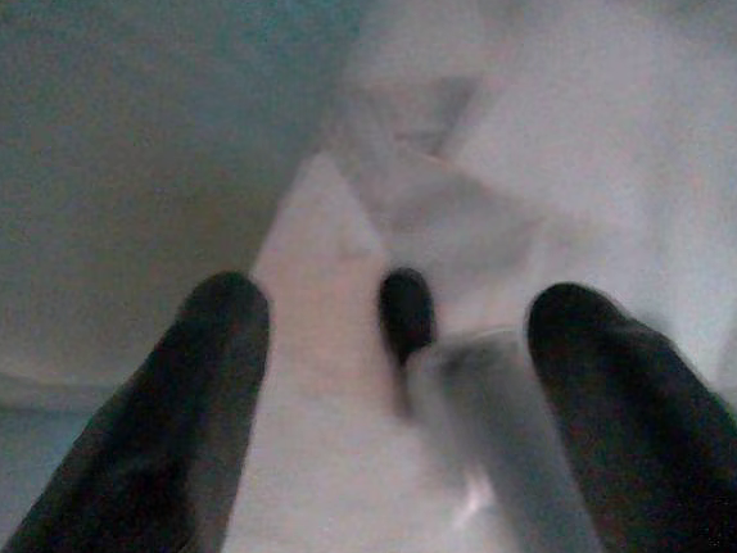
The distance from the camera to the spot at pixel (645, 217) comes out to 68.3 cm.
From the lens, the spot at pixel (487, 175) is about 66.1 cm away.
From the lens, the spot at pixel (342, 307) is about 64.9 cm away.
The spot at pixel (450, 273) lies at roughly 66.0 cm from the camera.
